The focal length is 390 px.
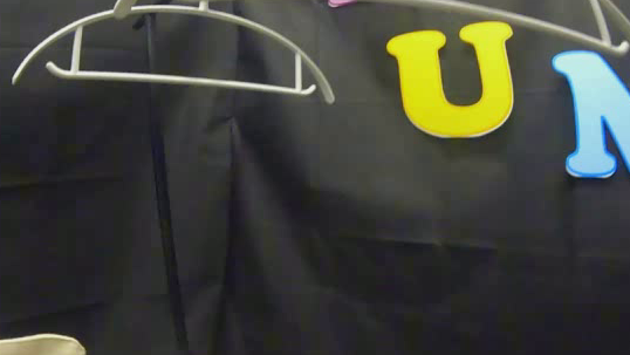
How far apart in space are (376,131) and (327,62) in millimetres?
276

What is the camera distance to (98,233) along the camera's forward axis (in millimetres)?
787

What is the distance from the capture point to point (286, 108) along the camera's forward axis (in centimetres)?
105.4

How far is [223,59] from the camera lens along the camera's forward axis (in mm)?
1096

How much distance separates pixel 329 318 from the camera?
35.26 inches

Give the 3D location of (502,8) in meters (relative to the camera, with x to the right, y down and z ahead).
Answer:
(0.484, -0.469, 0.747)

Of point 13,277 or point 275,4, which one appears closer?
point 13,277

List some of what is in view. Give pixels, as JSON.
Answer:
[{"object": "vertical dark pole", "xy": [168, 233]}]

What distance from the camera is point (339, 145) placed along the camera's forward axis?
961 mm

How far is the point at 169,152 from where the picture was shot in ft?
3.163

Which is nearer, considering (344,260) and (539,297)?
(539,297)

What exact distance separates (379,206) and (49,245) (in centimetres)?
79.4

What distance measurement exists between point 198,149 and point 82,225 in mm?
411

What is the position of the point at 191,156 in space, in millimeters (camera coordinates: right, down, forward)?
(-345, -72, 1013)

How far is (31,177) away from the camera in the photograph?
672mm

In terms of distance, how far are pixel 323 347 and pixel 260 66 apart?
0.929 metres

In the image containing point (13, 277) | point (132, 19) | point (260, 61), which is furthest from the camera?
point (260, 61)

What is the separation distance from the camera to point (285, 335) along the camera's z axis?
93.9cm
